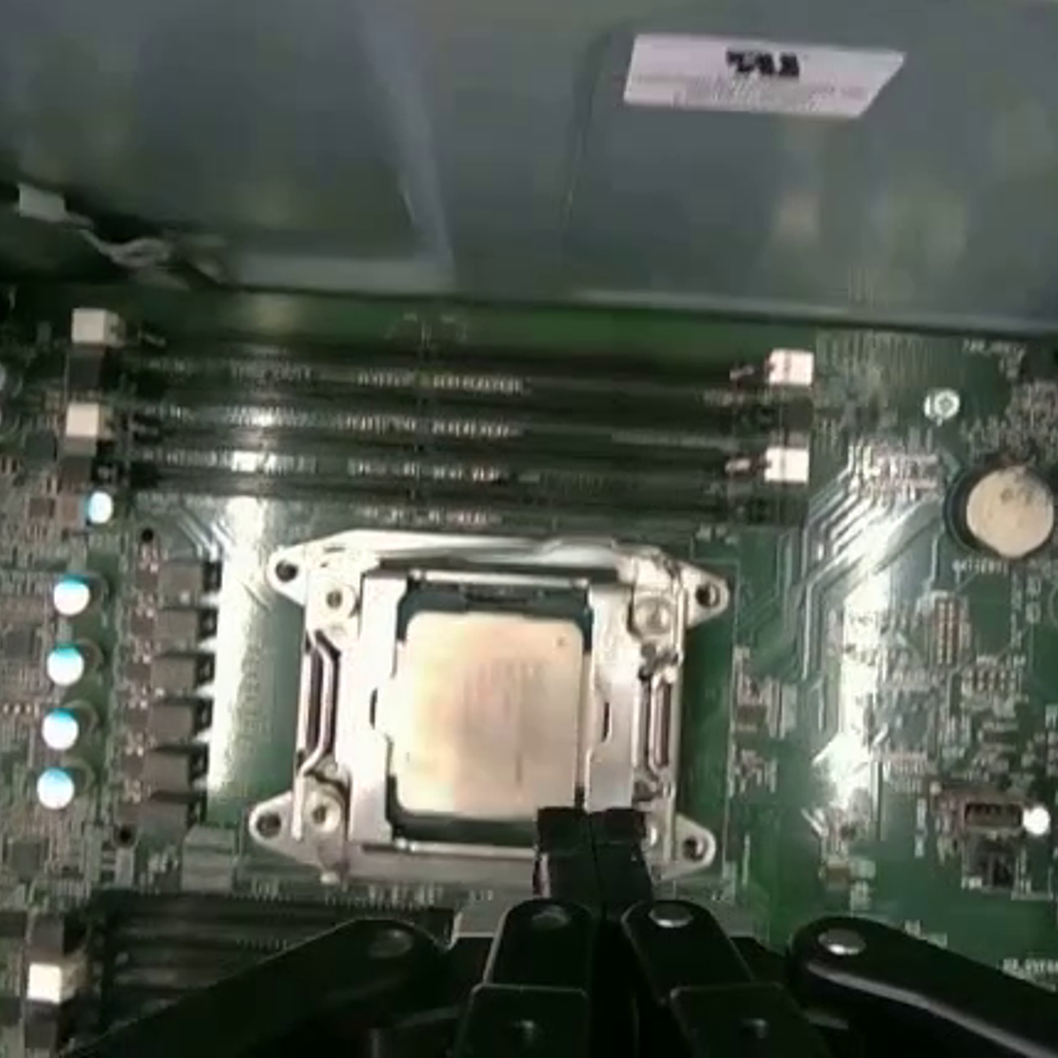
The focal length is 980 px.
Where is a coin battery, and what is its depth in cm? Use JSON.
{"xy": [1004, 509], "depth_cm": 21.7}
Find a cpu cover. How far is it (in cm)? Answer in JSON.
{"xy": [482, 598], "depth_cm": 21.5}
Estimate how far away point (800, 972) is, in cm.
10.7
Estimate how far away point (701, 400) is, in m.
0.220
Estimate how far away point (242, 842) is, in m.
0.214
